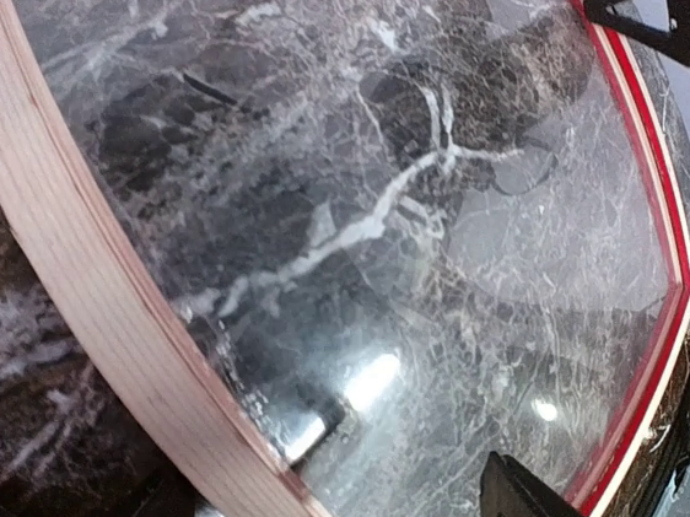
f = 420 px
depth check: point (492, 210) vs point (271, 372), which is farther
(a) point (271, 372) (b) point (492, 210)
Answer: b
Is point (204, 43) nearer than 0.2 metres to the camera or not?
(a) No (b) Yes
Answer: b
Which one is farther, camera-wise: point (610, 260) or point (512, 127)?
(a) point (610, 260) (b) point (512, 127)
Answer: a
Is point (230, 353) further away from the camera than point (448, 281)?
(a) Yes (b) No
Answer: b
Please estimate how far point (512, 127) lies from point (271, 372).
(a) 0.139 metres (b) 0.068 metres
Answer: a
